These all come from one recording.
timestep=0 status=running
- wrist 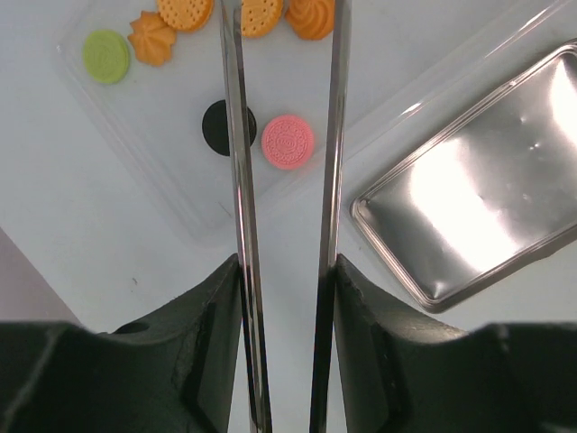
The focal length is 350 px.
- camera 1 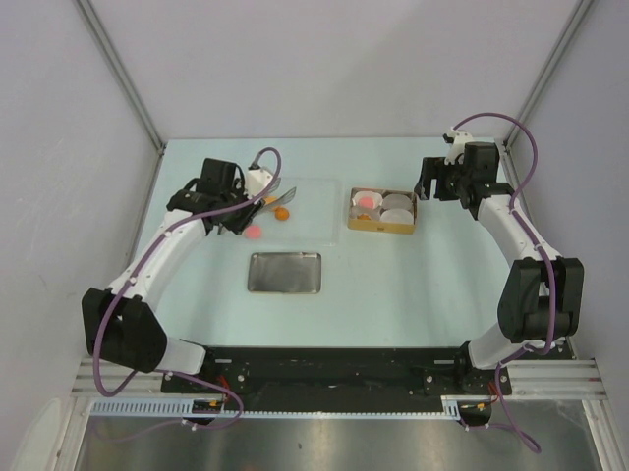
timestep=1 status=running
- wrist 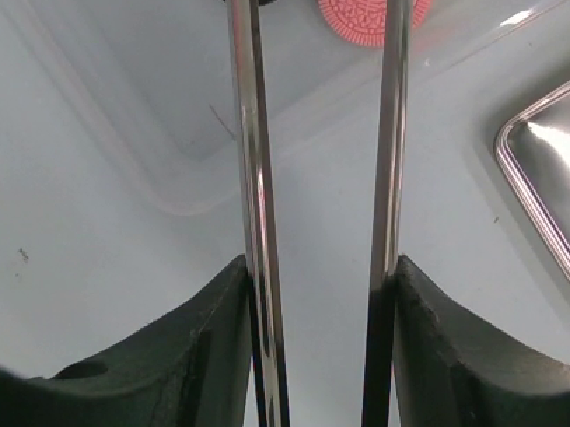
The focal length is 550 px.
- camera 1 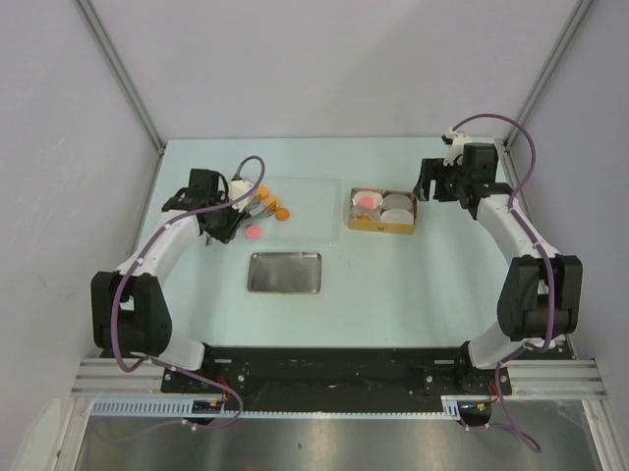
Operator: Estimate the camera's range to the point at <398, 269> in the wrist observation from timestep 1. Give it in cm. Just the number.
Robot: 13.3
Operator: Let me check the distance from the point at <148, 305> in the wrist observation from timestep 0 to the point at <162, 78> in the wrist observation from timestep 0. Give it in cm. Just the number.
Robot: 23.2
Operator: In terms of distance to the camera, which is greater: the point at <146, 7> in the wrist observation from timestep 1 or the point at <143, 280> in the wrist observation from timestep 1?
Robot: point at <143, 280> in the wrist observation from timestep 1
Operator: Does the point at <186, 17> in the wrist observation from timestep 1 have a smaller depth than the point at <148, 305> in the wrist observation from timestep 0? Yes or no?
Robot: Yes.
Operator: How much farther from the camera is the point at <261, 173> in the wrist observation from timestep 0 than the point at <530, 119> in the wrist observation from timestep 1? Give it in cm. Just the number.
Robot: 9.9
